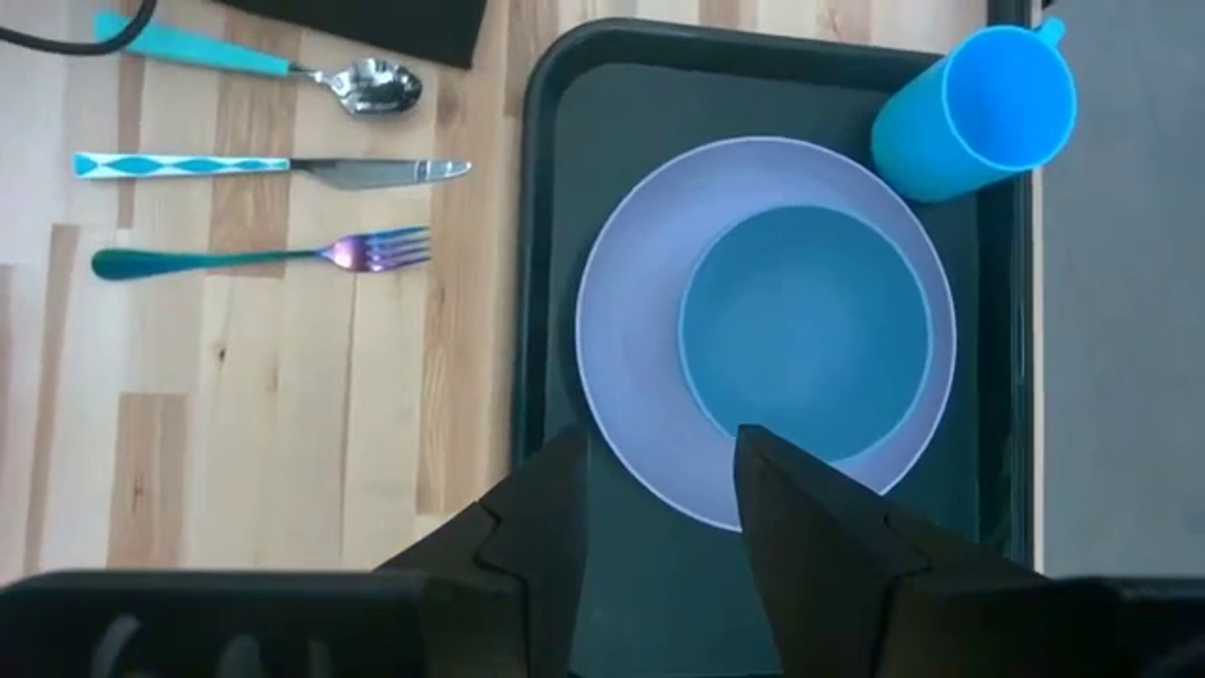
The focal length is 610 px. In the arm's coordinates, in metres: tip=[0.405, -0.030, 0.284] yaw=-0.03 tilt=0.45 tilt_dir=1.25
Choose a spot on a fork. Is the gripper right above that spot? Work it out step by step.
Fork: pixel (369, 253)
Where the gripper would land: (560, 402)
Offset right in the image ≈ -0.122 m
Offset up in the image ≈ 0.093 m
Image right, in the arm's axes = (cos(yaw), sin(yaw)) = (cos(-0.03), sin(-0.03)) = (1.000, -0.030)
Image up, in the arm's axes = (-sin(yaw), cos(yaw)) = (0.030, 1.000)
Move = offset right × image right + offset up × image up = -0.122 × (1.000, -0.030) + 0.093 × (0.030, 1.000) = (-0.119, 0.097) m
Goal = tip + move = (0.405, -0.030) + (-0.119, 0.097) = (0.286, 0.067) m
Distance to move = √((-0.119)² + 0.097²) = 0.154 m
Lined up (within 0.02 m)? 0.154 ≥ 0.02, so no
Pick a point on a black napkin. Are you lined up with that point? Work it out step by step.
Black napkin: pixel (437, 44)
Where the gripper would land: (560, 402)
Offset right in the image ≈ -0.083 m
Offset up in the image ≈ 0.234 m
Image right, in the arm's axes = (cos(yaw), sin(yaw)) = (cos(-0.03), sin(-0.03)) = (1.000, -0.030)
Image up, in the arm's axes = (-sin(yaw), cos(yaw)) = (0.030, 1.000)
Move = offset right × image right + offset up × image up = -0.083 × (1.000, -0.030) + 0.234 × (0.030, 1.000) = (-0.076, 0.236) m
Goal = tip + move = (0.405, -0.030) + (-0.076, 0.236) = (0.329, 0.206) m
Distance to move = √((-0.076)² + 0.236²) = 0.248 m
Lined up (within 0.02 m)? 0.248 ≥ 0.02, so no
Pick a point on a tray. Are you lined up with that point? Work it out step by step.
Tray: pixel (646, 87)
Where the gripper would land: (560, 402)
Offset right in the image ≈ 0.056 m
Offset up in the image ≈ 0.213 m
Image right, in the arm's axes = (cos(yaw), sin(yaw)) = (cos(-0.03), sin(-0.03)) = (1.000, -0.030)
Image up, in the arm's axes = (-sin(yaw), cos(yaw)) = (0.030, 1.000)
Move = offset right × image right + offset up × image up = 0.056 × (1.000, -0.030) + 0.213 × (0.030, 1.000) = (0.062, 0.211) m
Goal = tip + move = (0.405, -0.030) + (0.062, 0.211) = (0.467, 0.181) m
Distance to move = √(0.062² + 0.211²) = 0.220 m
Lined up (within 0.02 m)? 0.220 ≥ 0.02, so no
